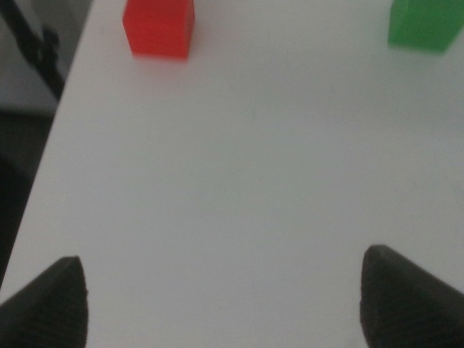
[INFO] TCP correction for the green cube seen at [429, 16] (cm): right: 17.8 and up: 5.4
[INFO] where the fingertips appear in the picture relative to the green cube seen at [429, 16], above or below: below
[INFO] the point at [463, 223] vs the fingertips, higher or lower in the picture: higher
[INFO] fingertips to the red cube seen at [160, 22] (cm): 29.7
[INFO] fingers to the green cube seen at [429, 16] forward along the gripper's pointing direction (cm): 30.2
